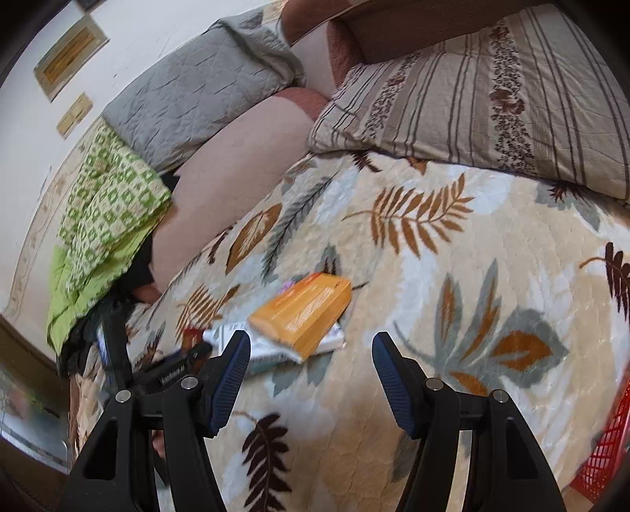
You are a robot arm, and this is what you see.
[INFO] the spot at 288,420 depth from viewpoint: 0.192 m
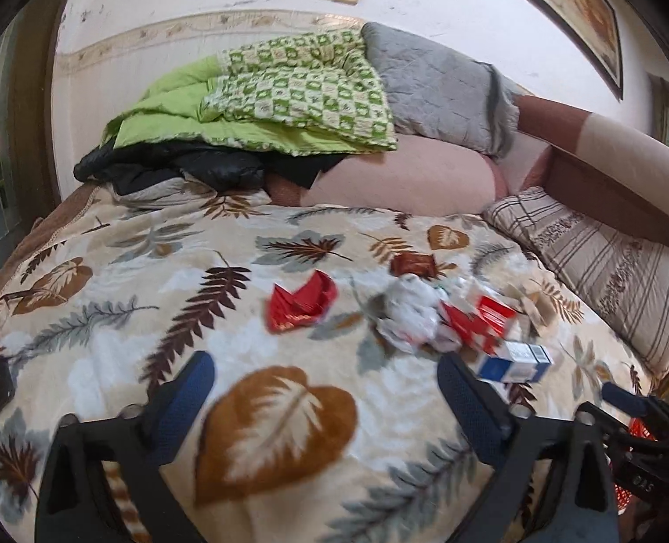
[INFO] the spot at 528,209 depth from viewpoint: 0.669 m
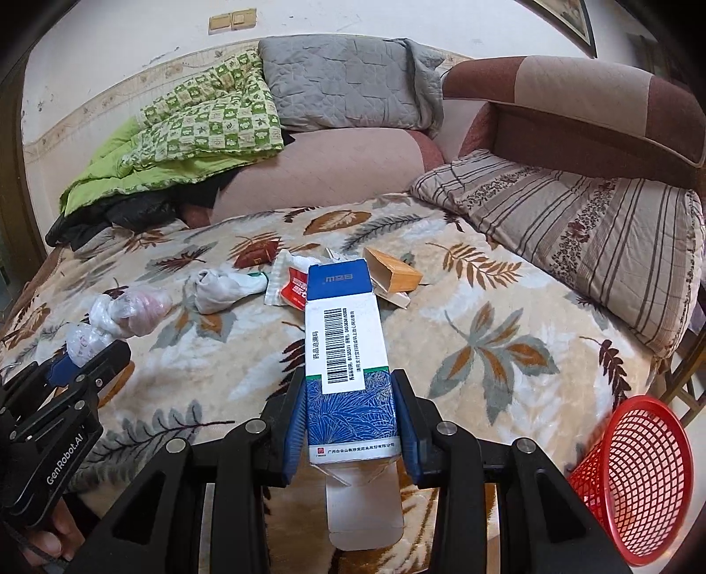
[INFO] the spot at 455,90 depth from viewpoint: 0.711 m
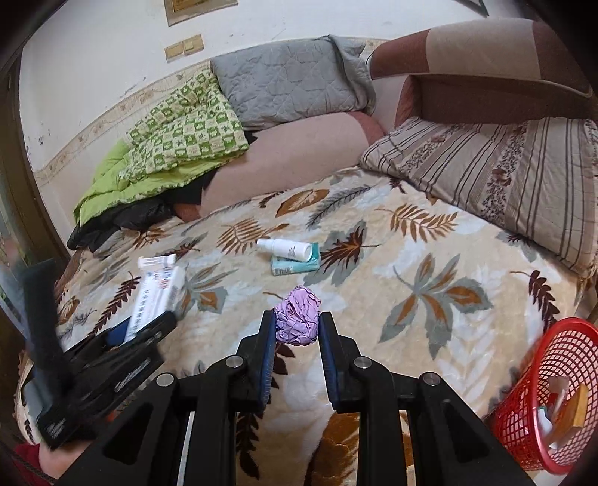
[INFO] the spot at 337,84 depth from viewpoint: 0.690 m
